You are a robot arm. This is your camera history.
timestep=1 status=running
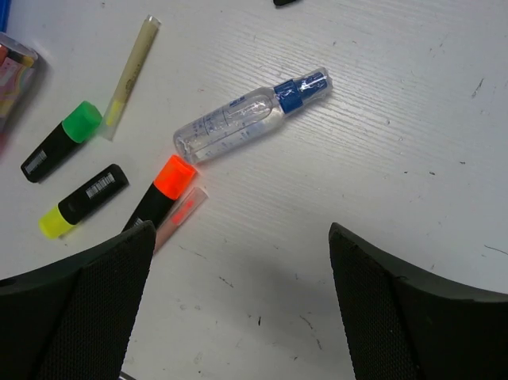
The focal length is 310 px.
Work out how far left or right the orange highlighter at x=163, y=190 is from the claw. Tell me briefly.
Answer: My estimate is 3.0 inches left.
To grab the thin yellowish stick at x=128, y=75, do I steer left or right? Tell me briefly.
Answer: That's left.
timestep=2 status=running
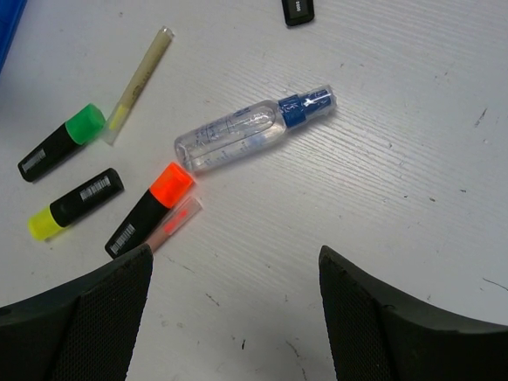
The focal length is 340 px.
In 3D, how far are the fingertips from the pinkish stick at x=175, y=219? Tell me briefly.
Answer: Distance is 6.5 inches.
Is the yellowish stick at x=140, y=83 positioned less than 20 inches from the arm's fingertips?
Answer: Yes
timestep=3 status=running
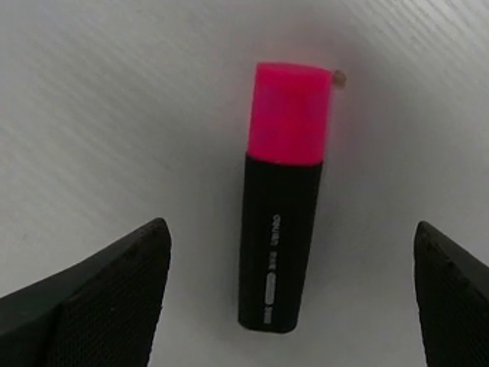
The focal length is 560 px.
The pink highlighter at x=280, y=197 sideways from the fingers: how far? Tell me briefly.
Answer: Around 0.2 inches left.
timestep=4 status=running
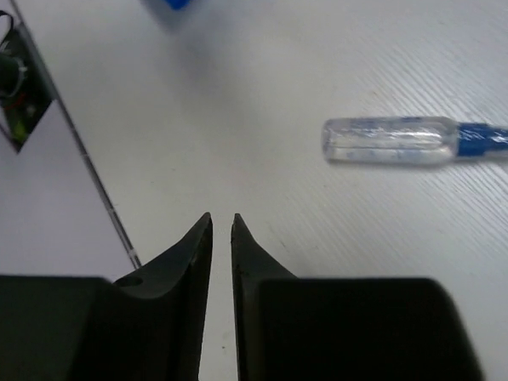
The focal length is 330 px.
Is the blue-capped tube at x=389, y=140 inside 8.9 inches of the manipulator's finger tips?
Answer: Yes
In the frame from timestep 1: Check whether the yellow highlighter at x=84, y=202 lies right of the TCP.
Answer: No
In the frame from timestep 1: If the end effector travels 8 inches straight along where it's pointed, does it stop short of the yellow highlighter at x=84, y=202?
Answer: No
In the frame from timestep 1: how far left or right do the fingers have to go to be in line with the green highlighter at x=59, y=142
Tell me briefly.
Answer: 7.2 inches left.
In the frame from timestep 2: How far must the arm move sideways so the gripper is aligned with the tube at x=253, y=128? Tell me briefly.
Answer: That's 0.3 inches right.
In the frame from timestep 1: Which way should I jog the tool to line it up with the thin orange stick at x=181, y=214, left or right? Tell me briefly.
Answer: Confirmed: left.
